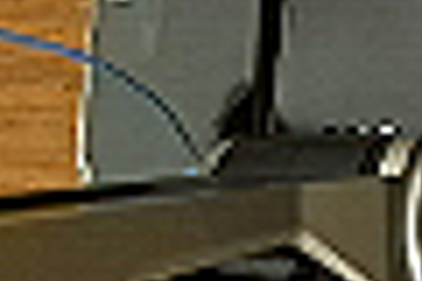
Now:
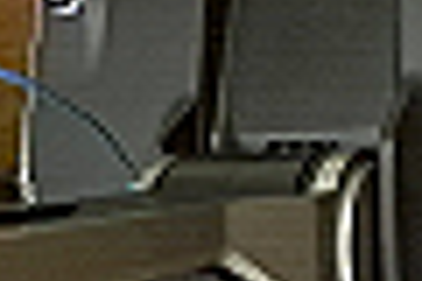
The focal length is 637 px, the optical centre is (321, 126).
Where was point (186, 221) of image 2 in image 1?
[265, 206]
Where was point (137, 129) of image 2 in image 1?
[196, 113]
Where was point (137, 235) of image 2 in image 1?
[221, 219]
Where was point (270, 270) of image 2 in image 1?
[341, 251]
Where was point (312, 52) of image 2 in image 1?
[371, 37]
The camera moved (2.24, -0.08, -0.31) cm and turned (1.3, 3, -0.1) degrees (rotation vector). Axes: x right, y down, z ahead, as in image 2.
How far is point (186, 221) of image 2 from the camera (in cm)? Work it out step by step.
Match in image 1: (265, 206)
Lens distortion: small
Without the rotation = (265, 206) rotated by (-1.3, -3, 0.1) degrees = (231, 221)
Disparity in x = 231 − 186 = 45 px
Pixels from centre = 231 − 321 = -90 px
Depth = (focal length × move right − pixels from centre × move ahead) / disparity = (637 × 2.24 − (-90) × (-0.31)) / 45 = (1426.88 − 27.9) / 45 = 1398.98 / 45 = 31.1 cm
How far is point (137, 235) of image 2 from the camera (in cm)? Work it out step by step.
Match in image 1: (221, 219)
Lens distortion: small
Without the rotation = (221, 219) rotated by (-1.3, -3, 0.1) degrees = (186, 235)
Disparity in x = 186 − 137 = 49 px
Pixels from centre = 186 − 321 = -135 px
Depth = (focal length × move right − pixels from centre × move ahead) / disparity = (637 × 2.24 − (-135) × (-0.31)) / 49 = (1426.88 − 41.85) / 49 = 1385.03 / 49 = 28.3 cm
